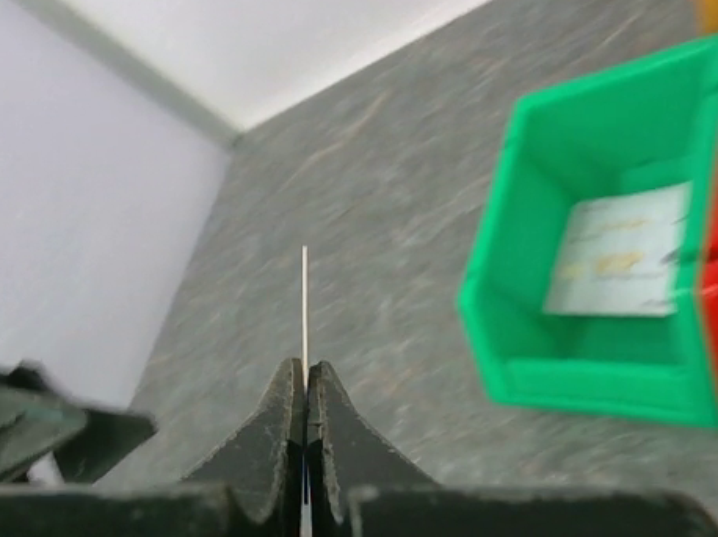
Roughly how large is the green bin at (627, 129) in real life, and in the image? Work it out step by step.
Physical size ≈ 18.2 cm
Opposite edges: (588, 411), (600, 73)
Size in the image = √((600 - 588)² + (411 - 73)²) = 338 px
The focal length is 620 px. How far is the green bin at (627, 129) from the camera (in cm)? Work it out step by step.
Distance = focal length × physical size / size in the image = 620 × 18.2 / 338 = 33.4 cm
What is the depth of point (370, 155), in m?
0.636
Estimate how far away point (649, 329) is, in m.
0.322
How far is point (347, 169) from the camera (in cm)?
66.1
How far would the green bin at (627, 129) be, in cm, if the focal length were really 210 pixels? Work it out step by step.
Distance = focal length × physical size / size in the image = 210 × 18.2 / 338 = 11.3 cm
